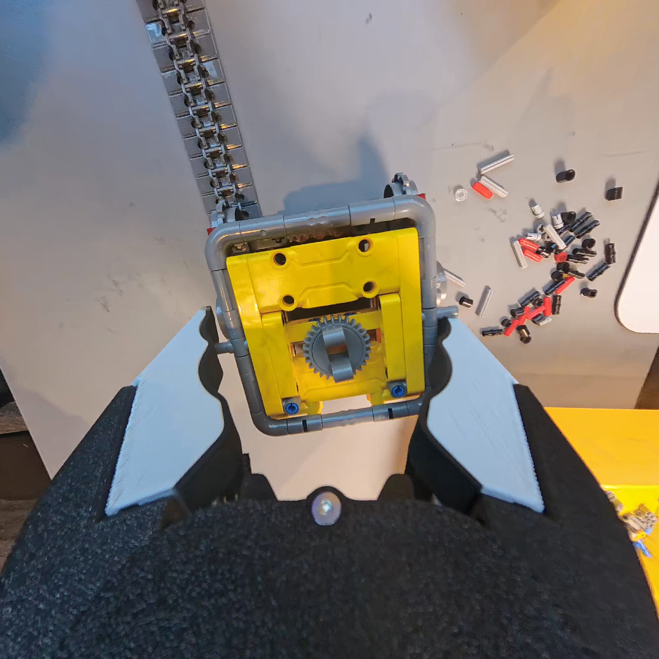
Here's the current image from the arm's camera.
Which has the larger distance to the camera, the surface at (86, 302) or the surface at (395, 6)? Reply in plain English.
The surface at (86, 302) is the more distant one.
Would you say the surface at (223, 443) is behind the surface at (654, 41), depth-wise, from the camera's view? True or false?
False.
Is the separation between the surface at (435, 321) and the camera under 17 centimetres? True or false?
True.
Tell me if the surface at (100, 173) is beyond 9 centimetres from the camera. True or false?
True.
